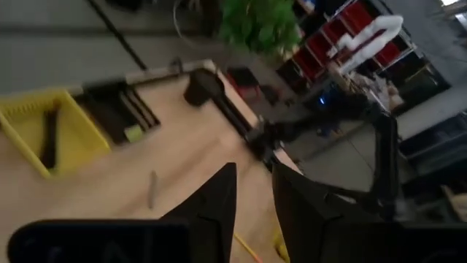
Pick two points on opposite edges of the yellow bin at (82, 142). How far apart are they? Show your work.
Actual size ≈ 15.9 cm
Edge pixels: (22, 94), (79, 165)
Apparent size = √((79 − 22)² + (165 − 94)²) = 91 px
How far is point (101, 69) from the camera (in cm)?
164.6
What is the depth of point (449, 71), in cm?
405.4
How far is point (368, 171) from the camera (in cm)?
450.2
